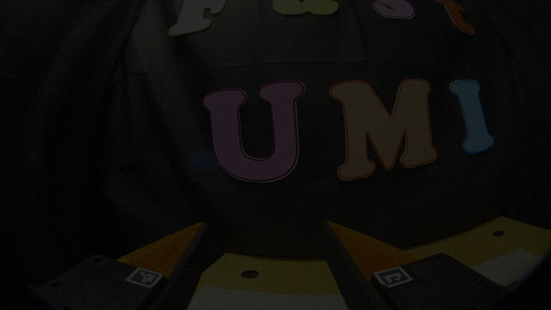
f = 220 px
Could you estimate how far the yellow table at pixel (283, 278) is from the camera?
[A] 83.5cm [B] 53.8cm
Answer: [B]
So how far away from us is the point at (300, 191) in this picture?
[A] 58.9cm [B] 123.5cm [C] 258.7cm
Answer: [A]
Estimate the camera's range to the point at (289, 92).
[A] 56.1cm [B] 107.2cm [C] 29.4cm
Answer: [A]
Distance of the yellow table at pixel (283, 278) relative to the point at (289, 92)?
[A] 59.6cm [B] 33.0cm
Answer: [A]
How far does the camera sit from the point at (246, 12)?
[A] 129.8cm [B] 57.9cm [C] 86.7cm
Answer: [B]
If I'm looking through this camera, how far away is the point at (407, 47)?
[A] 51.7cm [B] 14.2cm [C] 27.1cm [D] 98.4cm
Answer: [A]
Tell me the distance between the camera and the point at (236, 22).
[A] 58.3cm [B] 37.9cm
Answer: [A]
